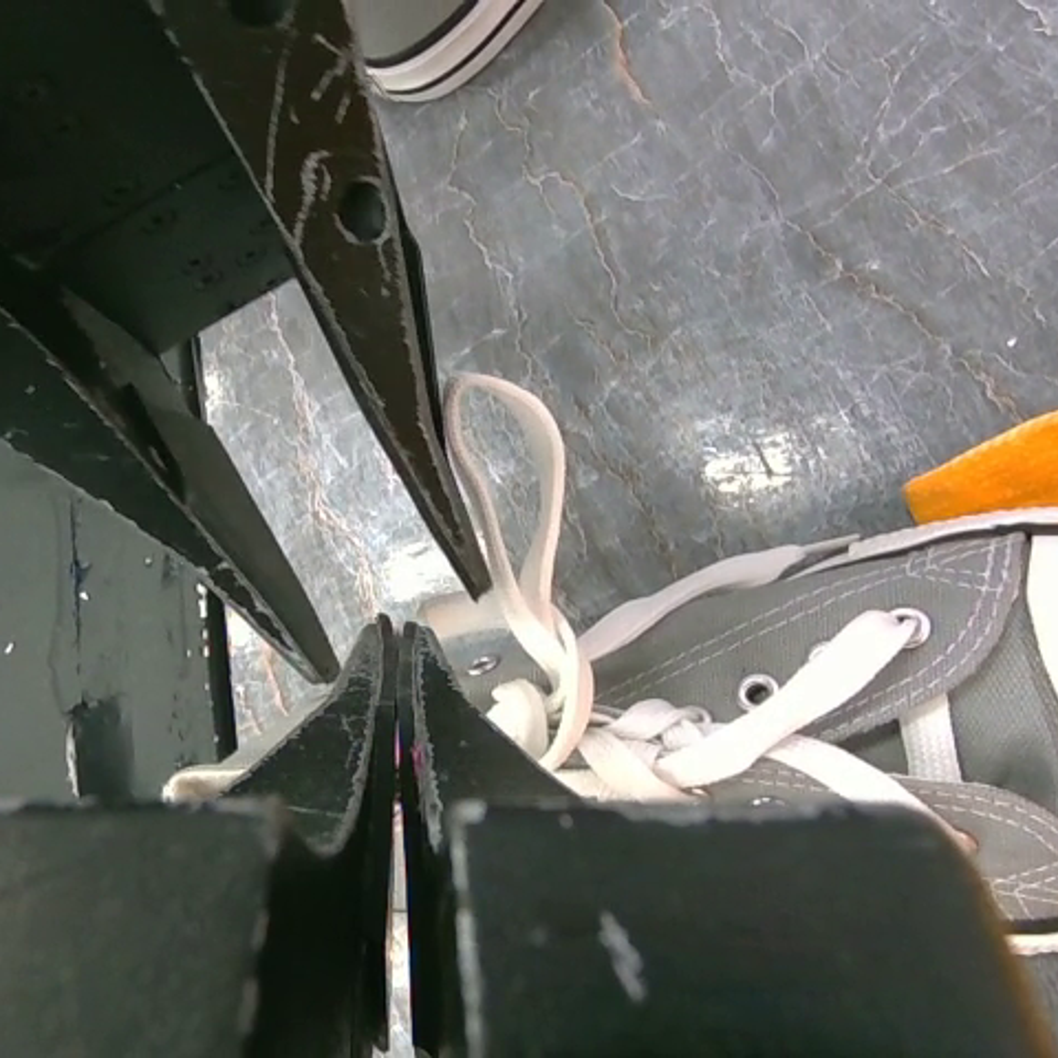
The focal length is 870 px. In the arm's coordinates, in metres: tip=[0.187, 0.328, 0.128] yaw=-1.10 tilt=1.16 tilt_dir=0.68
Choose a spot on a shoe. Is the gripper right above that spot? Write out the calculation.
Shoe: at (424, 45)
Where the gripper would land: (522, 677)
Error right in the picture ≈ -0.030 m
Error up in the picture ≈ 0.212 m
Picture right, in the arm's axes = (cos(yaw), sin(yaw)) = (cos(-1.10), sin(-1.10)) = (0.454, -0.891)
Picture up, in the arm's axes = (-sin(yaw), cos(yaw)) = (0.891, 0.454)
Move = error right * picture right + error up * picture up = -0.030 * (0.454, -0.891) + 0.212 * (0.891, 0.454) = (0.175, 0.123) m
New position = tip + move = (0.187, 0.328) + (0.175, 0.123) = (0.362, 0.451) m
Distance to move = sqrt(0.175^2 + 0.123^2) = 0.214 m
Lined up (within 0.02 m)? 0.214 >= 0.02, so no
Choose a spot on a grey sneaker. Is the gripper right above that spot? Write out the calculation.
Grey sneaker: at (924, 671)
Where the gripper would land: (522, 677)
Error right in the picture ≈ 0.084 m
Error up in the picture ≈ -0.002 m
Picture right, in the arm's axes = (cos(yaw), sin(yaw)) = (cos(-1.10), sin(-1.10)) = (0.454, -0.891)
Picture up, in the arm's axes = (-sin(yaw), cos(yaw)) = (0.891, 0.454)
Move = error right * picture right + error up * picture up = 0.084 * (0.454, -0.891) + (-0.002) * (0.891, 0.454) = (0.036, -0.076) m
New position = tip + move = (0.187, 0.328) + (0.036, -0.076) = (0.223, 0.252) m
Distance to move = sqrt(0.036^2 + (-0.076)^2) = 0.084 m
Lined up (within 0.02 m)? 0.084 >= 0.02, so no
